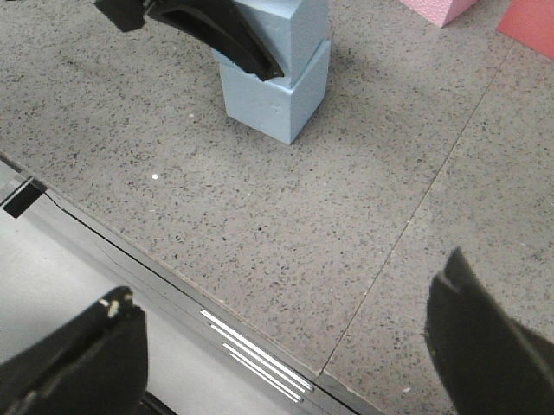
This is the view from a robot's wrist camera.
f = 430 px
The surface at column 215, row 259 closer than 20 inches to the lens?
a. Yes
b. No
a

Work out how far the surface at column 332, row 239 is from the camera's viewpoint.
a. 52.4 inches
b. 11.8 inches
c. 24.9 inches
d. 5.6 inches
b

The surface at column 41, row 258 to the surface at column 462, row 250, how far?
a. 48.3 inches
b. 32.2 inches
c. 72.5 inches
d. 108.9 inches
a

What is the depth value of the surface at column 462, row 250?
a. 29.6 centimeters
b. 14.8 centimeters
a

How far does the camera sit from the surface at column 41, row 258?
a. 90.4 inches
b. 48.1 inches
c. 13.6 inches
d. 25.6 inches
b

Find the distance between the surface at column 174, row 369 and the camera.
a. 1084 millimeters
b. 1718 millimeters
a

